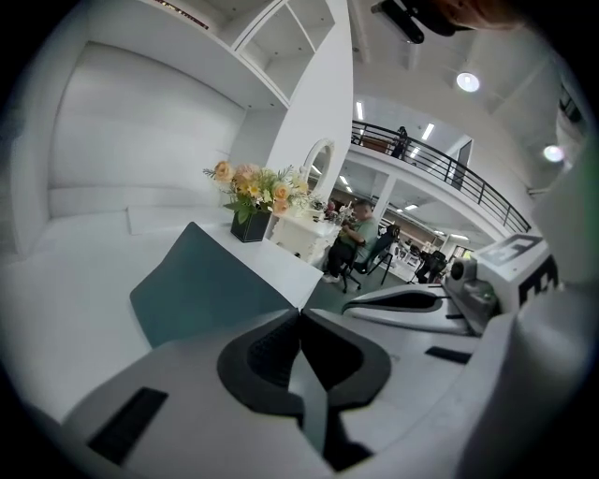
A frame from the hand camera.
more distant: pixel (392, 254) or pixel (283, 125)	pixel (392, 254)
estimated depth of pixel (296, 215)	1.2m
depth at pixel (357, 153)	3.5m
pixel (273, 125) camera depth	0.5m
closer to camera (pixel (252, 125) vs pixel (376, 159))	pixel (252, 125)
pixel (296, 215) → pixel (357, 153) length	3.7m
